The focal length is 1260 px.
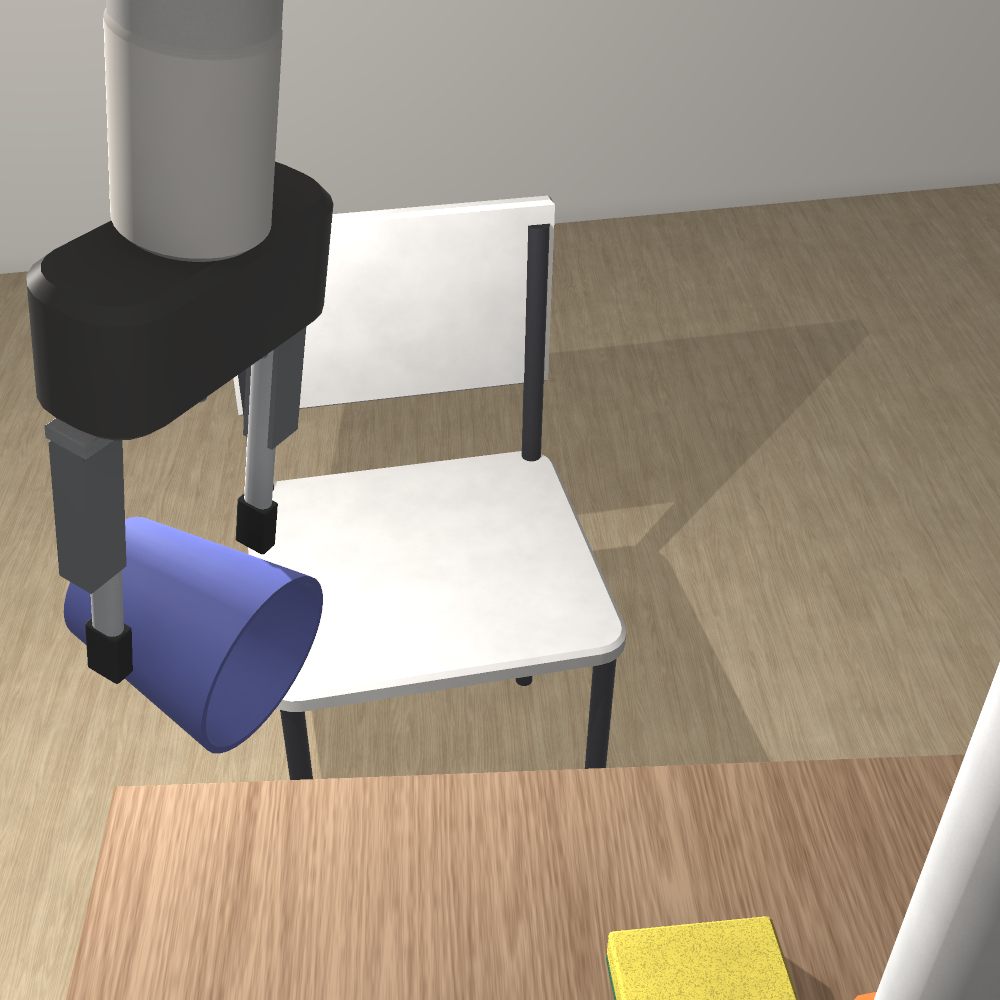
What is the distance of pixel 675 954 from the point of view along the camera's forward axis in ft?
2.283

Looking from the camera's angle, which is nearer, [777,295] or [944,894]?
[944,894]

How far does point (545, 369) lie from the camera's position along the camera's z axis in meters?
1.719

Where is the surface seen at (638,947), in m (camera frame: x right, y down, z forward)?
(0.077, 0.249, 0.699)

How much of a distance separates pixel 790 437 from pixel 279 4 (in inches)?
93.88

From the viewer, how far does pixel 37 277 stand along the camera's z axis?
1.237 ft

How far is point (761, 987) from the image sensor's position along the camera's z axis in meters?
0.681

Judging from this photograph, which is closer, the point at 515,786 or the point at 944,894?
the point at 944,894

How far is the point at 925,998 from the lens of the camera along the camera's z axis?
41.1cm

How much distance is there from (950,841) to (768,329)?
271.8cm

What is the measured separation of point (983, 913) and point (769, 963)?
34.4 cm

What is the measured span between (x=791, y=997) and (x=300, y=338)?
1.457 ft

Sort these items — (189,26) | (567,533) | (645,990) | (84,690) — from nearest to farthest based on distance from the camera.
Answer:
1. (189,26)
2. (645,990)
3. (567,533)
4. (84,690)

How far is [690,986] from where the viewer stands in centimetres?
68.1

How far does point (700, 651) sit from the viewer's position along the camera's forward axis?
7.040ft

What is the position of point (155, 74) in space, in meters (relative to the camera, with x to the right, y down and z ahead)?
(-0.097, -0.119, 0.353)

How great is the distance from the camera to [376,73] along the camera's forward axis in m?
3.080
